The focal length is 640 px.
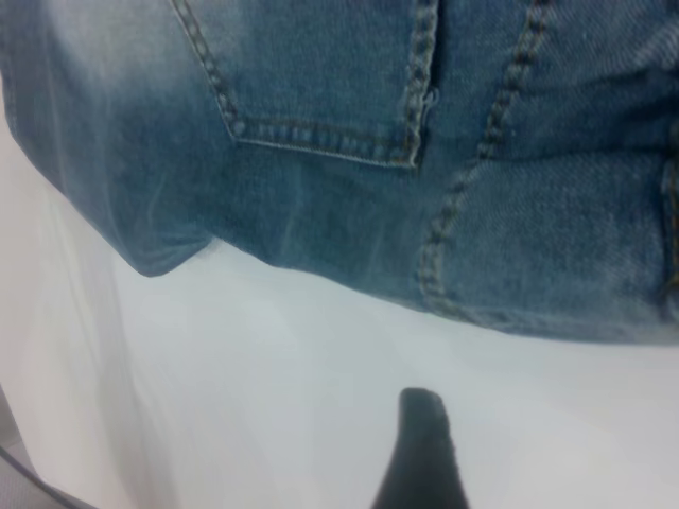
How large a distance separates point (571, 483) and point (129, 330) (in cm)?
34.9

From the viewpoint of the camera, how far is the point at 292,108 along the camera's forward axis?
25.5 centimetres

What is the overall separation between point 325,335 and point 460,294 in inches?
4.90

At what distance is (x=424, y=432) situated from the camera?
0.105 m

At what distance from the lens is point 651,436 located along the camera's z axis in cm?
21.1

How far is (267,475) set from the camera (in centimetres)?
40.6

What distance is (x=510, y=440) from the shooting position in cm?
25.5

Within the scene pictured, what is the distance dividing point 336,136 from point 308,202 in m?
0.030

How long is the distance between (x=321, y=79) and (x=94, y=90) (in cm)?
15.7

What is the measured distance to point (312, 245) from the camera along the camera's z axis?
260 mm

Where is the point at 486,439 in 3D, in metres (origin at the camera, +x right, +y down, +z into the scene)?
(0.062, 0.073, 0.264)

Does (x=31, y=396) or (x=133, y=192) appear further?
(x=31, y=396)

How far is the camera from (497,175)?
7.80 inches

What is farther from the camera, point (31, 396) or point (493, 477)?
point (31, 396)

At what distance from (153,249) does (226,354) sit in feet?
0.265

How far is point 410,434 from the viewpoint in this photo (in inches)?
4.14

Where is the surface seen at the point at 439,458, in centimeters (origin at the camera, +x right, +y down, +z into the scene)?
(1.6, 3.0, 9.8)

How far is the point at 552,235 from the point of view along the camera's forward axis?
0.600ft

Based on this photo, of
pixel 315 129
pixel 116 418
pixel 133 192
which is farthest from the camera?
pixel 116 418

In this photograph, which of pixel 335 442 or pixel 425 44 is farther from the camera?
pixel 335 442

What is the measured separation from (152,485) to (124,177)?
0.325 metres

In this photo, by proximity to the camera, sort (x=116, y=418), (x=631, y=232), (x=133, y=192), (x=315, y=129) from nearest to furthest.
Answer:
(x=631, y=232) → (x=315, y=129) → (x=133, y=192) → (x=116, y=418)

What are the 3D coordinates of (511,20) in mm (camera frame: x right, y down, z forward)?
(51, -69, 187)
